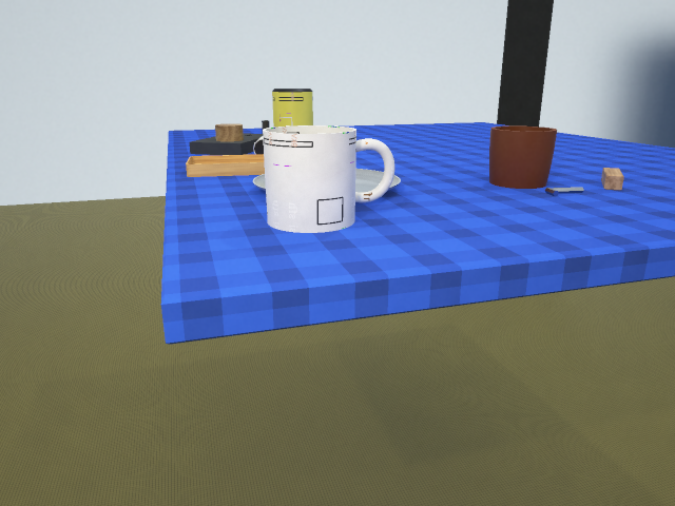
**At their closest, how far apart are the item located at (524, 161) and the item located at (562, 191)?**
approximately 26mm

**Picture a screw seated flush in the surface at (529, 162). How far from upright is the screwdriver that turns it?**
approximately 86°

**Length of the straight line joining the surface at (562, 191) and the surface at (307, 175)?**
approximately 331mm

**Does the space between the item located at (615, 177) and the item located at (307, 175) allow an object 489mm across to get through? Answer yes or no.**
no

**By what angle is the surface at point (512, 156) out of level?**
approximately 87°

